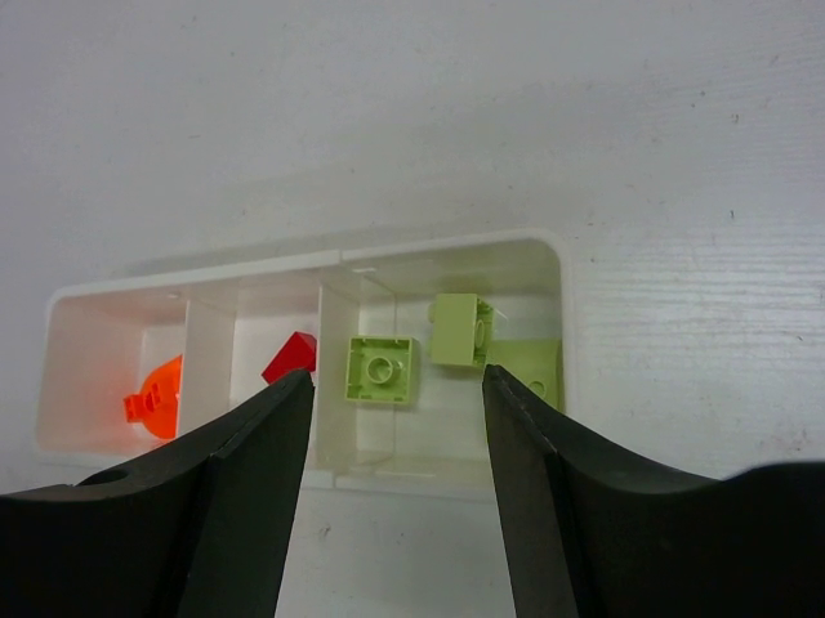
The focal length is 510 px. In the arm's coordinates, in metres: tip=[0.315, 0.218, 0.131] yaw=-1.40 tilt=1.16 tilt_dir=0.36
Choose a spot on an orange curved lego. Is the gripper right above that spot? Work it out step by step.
Orange curved lego: pixel (152, 406)
Where the gripper would land: (494, 402)
Error right in the picture ≈ -0.210 m
Error up in the picture ≈ 0.004 m
Picture right, in the arm's axes = (cos(yaw), sin(yaw)) = (cos(-1.40), sin(-1.40)) = (0.170, -0.985)
Picture up, in the arm's axes = (-sin(yaw), cos(yaw)) = (0.985, 0.170)
Move = error right · picture right + error up · picture up = -0.210 · (0.170, -0.985) + 0.004 · (0.985, 0.170) = (-0.032, 0.208) m
Target = tip + move = (0.315, 0.218) + (-0.032, 0.208) = (0.283, 0.426) m
Length of the move = √((-0.032)² + 0.208²) = 0.210 m
Lined up (within 0.02 m)? 0.210 ≥ 0.02, so no
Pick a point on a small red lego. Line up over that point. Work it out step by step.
Small red lego: pixel (297, 354)
Where the gripper would land: (494, 402)
Error right in the picture ≈ -0.099 m
Error up in the picture ≈ 0.027 m
Picture right, in the arm's axes = (cos(yaw), sin(yaw)) = (cos(-1.40), sin(-1.40)) = (0.170, -0.985)
Picture up, in the arm's axes = (-sin(yaw), cos(yaw)) = (0.985, 0.170)
Move = error right · picture right + error up · picture up = -0.099 · (0.170, -0.985) + 0.027 · (0.985, 0.170) = (0.010, 0.102) m
Target = tip + move = (0.315, 0.218) + (0.010, 0.102) = (0.325, 0.320) m
Length of the move = √(0.010² + 0.102²) = 0.102 m
Lined up before the move (within 0.02 m)? 0.102 ≥ 0.02, so no
